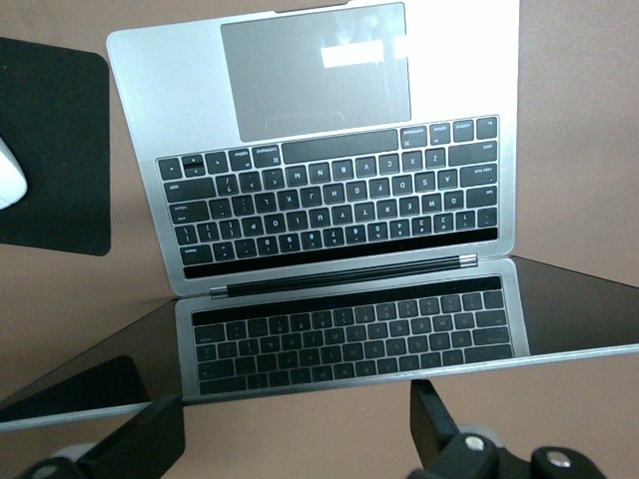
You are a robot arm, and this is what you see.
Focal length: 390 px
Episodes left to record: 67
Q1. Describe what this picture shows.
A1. An open silver laptop sits on a brownish surface with its keyboard reflected in its dark screen, next to a black pad with a white mouse partly in view, while black gripper parts show at the bottom edge.

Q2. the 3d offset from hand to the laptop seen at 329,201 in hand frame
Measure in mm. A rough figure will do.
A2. 16 mm to the right, 83 mm up and 163 mm forward to reach the laptop seen at 329,201.

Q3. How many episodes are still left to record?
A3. 67 episodes

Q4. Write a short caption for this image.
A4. An open laptop with its keyboard mirrored in the screen, seen from above a gripper.

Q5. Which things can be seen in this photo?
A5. A silver laptop, a black mouse pad, part of a white mouse, and black gripper parts are in view.

